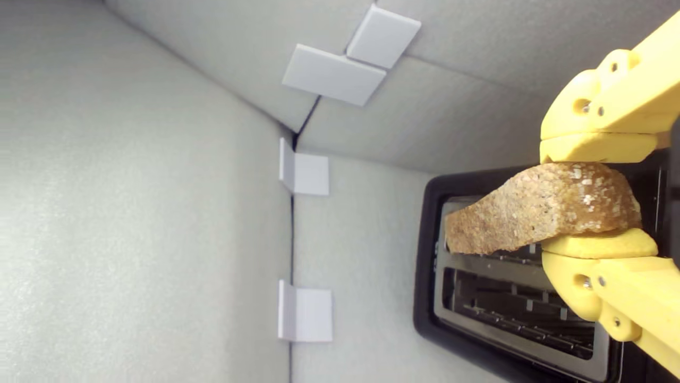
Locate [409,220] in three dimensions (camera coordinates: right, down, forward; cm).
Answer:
(14.6, 3.8, 69.7)

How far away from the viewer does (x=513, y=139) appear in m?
0.64

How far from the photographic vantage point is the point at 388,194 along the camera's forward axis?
27.89 inches

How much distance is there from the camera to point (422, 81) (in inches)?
21.14

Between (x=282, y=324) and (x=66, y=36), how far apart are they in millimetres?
405

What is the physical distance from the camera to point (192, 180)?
45.1cm

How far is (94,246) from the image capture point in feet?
1.11

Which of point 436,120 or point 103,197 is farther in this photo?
point 436,120

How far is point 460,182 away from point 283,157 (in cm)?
28.2

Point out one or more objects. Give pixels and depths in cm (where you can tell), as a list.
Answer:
- bread [536, 215]
- toaster [425, 255]: 56.0 cm

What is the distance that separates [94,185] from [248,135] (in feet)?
0.80

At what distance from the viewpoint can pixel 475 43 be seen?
0.48 m

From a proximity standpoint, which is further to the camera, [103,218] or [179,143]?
[179,143]

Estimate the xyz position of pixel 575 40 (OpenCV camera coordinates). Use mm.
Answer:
(293, -188, 464)

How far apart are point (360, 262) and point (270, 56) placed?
339 millimetres

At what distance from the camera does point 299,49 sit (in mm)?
497

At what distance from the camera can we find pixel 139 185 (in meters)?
0.40

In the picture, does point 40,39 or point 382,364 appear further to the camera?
point 382,364
